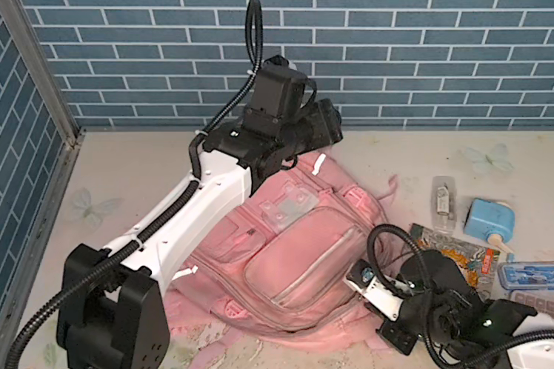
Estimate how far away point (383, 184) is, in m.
1.15
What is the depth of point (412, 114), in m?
1.25
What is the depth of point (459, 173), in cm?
116.4
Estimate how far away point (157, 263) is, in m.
0.51
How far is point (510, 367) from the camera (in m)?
0.60
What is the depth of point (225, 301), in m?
0.92
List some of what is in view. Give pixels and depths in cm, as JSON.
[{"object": "blue pencil sharpener", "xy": [485, 218], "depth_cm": 102.5}, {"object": "blue geometry set case", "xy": [519, 276], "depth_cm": 99.1}, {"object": "clear plastic eraser case", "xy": [445, 188], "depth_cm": 111.6}]
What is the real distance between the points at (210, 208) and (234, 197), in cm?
4.1
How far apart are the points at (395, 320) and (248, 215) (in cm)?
39.1
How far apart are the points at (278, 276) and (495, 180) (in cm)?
52.3
